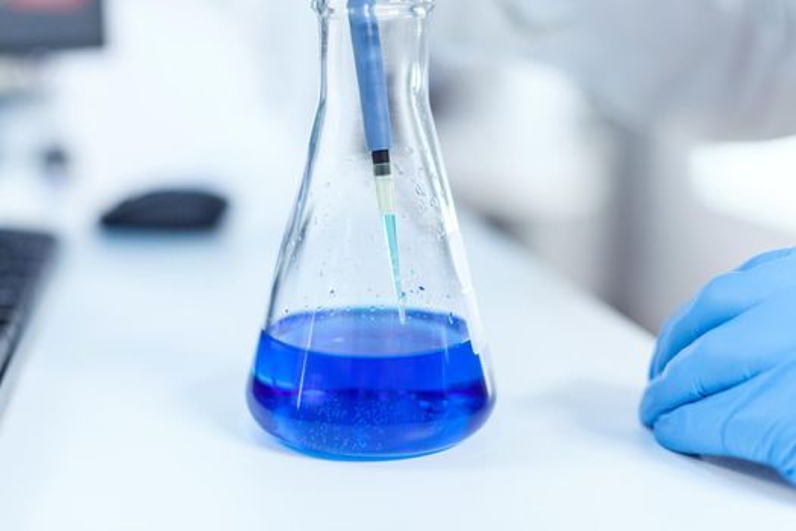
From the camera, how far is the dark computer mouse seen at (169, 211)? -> 4.1 ft.
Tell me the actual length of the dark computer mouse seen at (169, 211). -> 0.3 ft.
